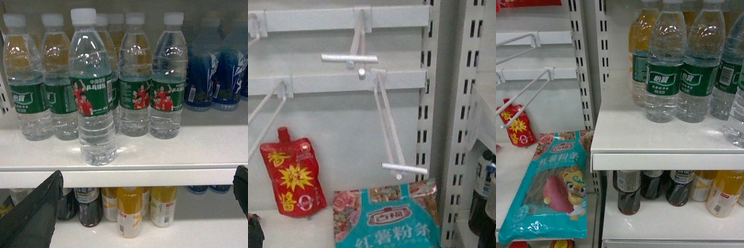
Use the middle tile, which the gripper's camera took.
Q1. How much jaw opening does the red pouch at (292,183) require? A rough figure will do.
A1. Approximately 9 cm.

Q2. Please tell me the depth of the red pouch at (292,183) as seen from the camera. A rough figure will do.
A2. Approximately 67 cm.

